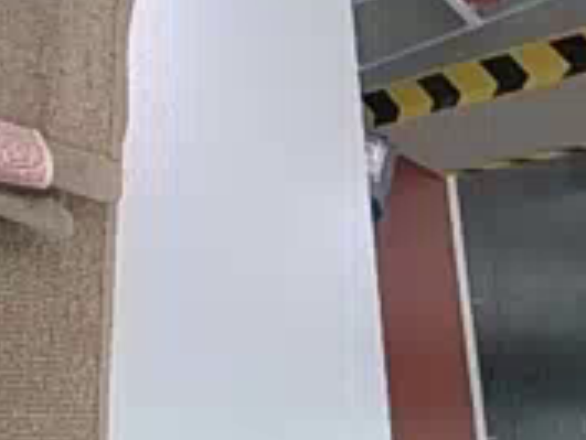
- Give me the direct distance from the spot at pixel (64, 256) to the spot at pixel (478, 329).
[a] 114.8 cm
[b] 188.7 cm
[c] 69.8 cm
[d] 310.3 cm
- d
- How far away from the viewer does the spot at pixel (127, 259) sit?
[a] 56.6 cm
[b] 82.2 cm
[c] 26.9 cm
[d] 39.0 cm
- c
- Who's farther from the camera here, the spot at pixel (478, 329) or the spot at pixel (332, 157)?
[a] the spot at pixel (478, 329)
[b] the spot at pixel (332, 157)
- a
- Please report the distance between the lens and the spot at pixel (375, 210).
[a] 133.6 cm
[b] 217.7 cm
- b
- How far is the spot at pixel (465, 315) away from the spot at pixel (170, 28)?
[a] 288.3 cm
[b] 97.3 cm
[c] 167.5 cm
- a
